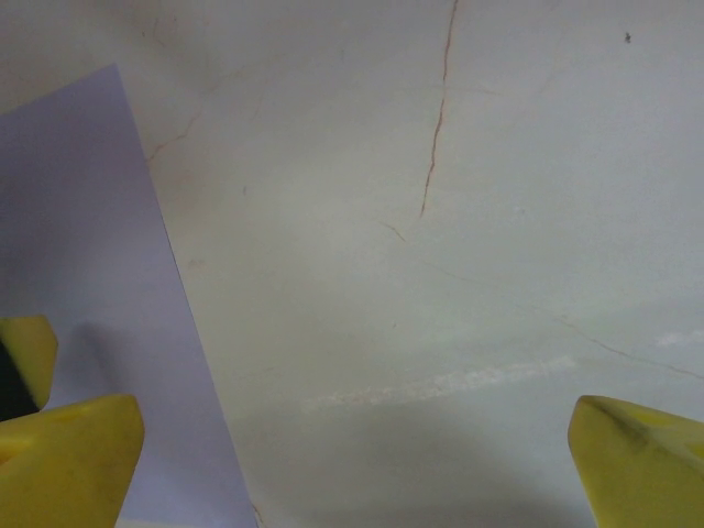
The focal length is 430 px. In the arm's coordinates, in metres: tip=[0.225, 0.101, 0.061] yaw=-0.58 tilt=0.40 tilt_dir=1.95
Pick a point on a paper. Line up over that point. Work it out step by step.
Paper: at (86, 259)
Where the gripper would land: (405, 335)
Offset right in the image ≈ -0.135 m
Offset up in the image ≈ 0.014 m
Image right, in the arm's axes = (cos(yaw), sin(yaw)) = (cos(-0.58), sin(-0.58)) = (0.836, -0.548)
Image up, in the arm's axes = (-sin(yaw), cos(yaw)) = (0.548, 0.836)
Move = offset right · image right + offset up · image up = -0.135 · (0.836, -0.548) + 0.014 · (0.548, 0.836) = (-0.105, 0.086) m
Goal = tip + move = (0.225, 0.101) + (-0.105, 0.086) = (0.120, 0.187) m
Distance to move = √((-0.105)² + 0.086²) = 0.136 m
Lined up to begin with (within 0.02 m)? 0.136 ≥ 0.02, so no
